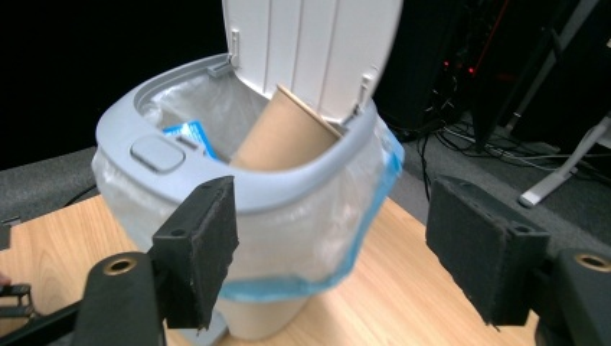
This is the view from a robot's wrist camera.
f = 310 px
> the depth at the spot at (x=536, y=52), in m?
1.214 meters
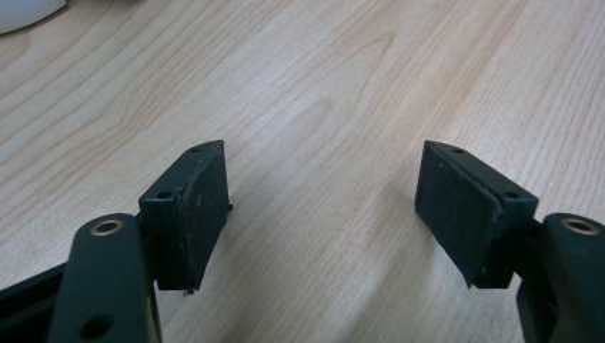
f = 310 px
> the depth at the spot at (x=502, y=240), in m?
0.061 meters
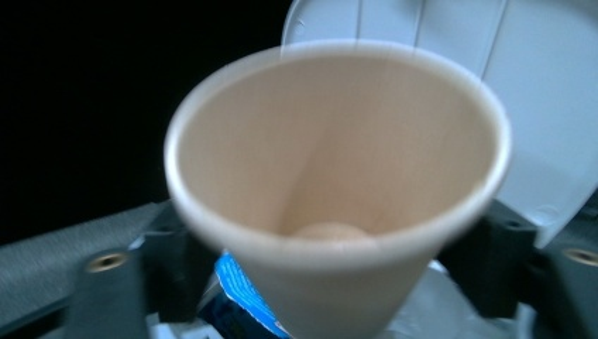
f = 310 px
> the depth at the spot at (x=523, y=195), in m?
0.134 meters
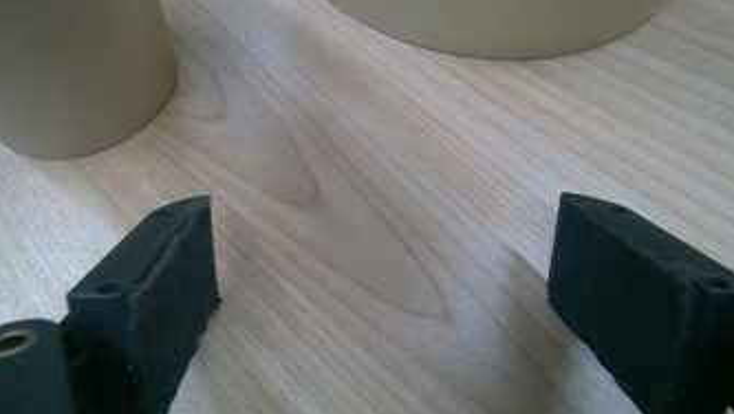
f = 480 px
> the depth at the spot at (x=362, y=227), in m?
0.112 meters
